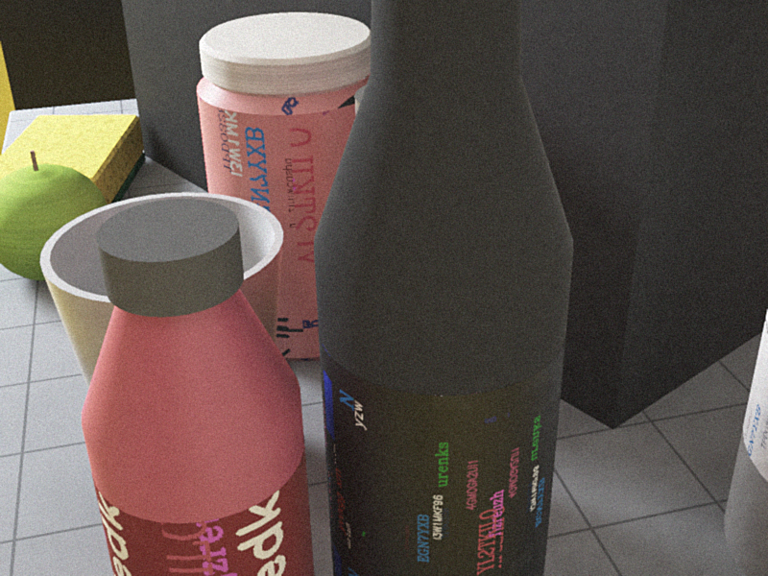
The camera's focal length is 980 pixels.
the bottle at pixel [192, 406] distance from viewpoint - 21 centimeters.
estimated 3D distance, point [610, 405] to the bottle at pixel [192, 406] - 22 centimeters.
true distance point [578, 42] to point [285, 190] - 12 centimeters.
farther one between point [530, 489] and point [610, 405] - Point [610, 405].
distance camera to point [285, 190] - 38 centimeters.
point [421, 142] depth (from camera) - 20 centimeters.
depth of point [243, 198] - 39 centimeters.
range point [530, 489] to point [421, 142] - 9 centimeters.
